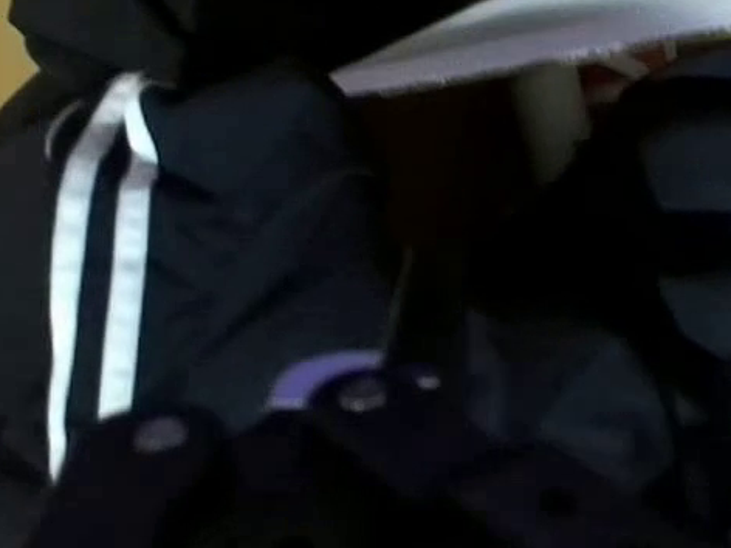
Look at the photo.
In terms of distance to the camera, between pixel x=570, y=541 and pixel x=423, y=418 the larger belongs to pixel x=423, y=418.
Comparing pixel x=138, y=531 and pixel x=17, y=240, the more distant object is pixel x=17, y=240.
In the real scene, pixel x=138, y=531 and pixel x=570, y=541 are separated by 1.4 inches, point to point.
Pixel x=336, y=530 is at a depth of 4.7 inches.
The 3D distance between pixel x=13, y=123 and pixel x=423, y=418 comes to 22.2 inches.
